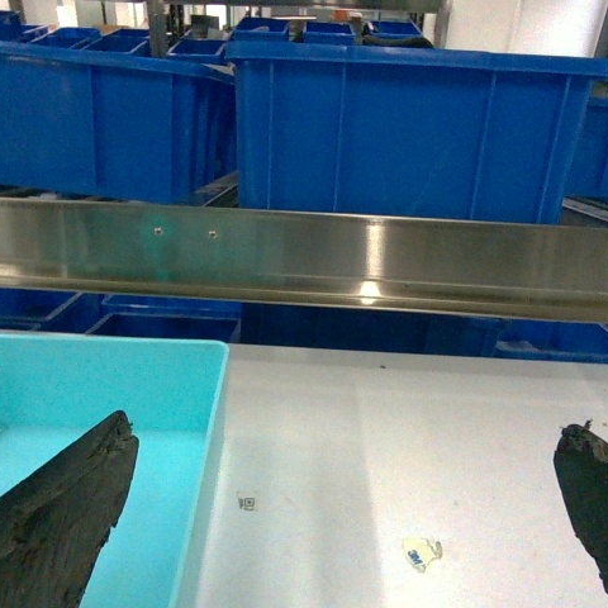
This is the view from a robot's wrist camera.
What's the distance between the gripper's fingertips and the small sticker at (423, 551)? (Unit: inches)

12.7

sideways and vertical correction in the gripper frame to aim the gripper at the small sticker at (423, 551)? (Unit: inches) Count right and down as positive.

[3.1, 10.6]

